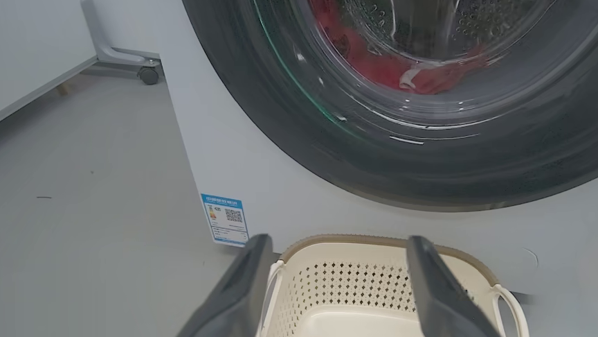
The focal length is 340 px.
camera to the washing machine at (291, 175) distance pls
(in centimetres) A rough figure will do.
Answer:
47 cm
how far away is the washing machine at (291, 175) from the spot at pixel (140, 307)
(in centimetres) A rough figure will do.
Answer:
27 cm
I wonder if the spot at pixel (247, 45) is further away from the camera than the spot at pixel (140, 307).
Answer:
no
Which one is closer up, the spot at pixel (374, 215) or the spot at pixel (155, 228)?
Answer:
the spot at pixel (374, 215)
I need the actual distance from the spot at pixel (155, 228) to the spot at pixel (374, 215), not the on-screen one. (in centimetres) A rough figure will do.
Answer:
35 cm
